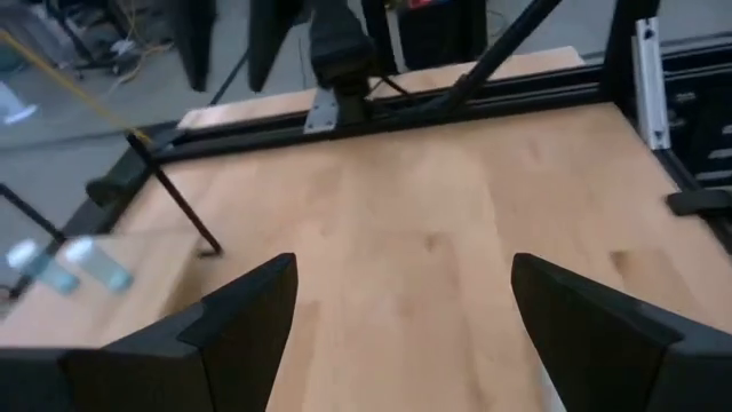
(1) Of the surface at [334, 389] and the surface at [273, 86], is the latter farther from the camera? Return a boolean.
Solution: true
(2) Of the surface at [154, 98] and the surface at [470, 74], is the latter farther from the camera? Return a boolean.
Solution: false
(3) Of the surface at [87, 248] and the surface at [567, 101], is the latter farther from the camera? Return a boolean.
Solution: true
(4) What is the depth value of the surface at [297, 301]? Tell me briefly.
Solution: The surface at [297, 301] sits about 0.383 m away.
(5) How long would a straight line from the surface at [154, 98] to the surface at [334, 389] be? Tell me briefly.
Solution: Around 3.405 m, point to point.
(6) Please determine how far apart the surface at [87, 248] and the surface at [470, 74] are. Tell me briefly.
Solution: It comes to 0.481 m.
